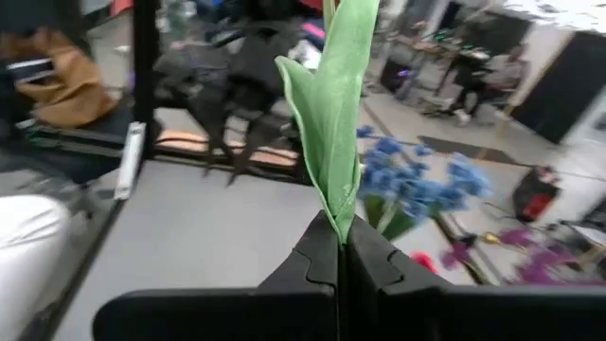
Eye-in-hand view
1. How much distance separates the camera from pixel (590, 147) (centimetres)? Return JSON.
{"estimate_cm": 469.1}
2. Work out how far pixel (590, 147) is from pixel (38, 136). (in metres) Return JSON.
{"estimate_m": 6.418}
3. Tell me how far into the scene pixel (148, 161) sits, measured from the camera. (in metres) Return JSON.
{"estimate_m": 0.666}
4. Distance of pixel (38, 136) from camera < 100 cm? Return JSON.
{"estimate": true}
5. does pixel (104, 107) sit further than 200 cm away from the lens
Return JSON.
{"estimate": false}
